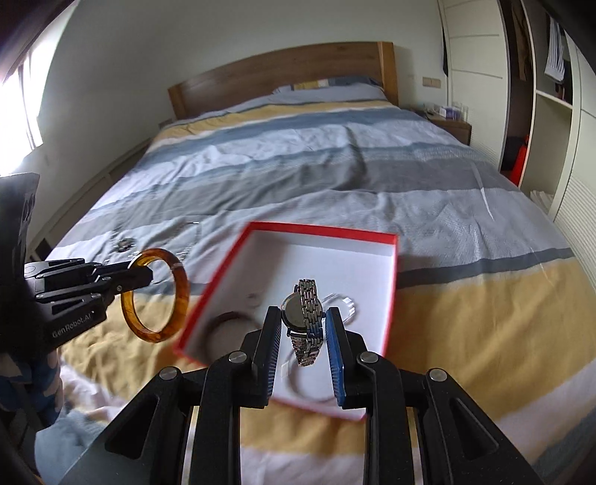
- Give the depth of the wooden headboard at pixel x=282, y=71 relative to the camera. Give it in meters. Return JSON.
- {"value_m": 1.315}
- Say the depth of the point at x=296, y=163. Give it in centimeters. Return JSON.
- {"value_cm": 54.0}
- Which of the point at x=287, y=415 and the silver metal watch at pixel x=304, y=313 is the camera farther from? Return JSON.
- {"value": "point at x=287, y=415"}
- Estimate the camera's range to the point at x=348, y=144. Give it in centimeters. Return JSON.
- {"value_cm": 57.7}
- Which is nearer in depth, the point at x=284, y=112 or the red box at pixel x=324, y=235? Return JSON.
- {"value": "red box at pixel x=324, y=235"}
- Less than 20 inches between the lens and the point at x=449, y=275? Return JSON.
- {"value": true}
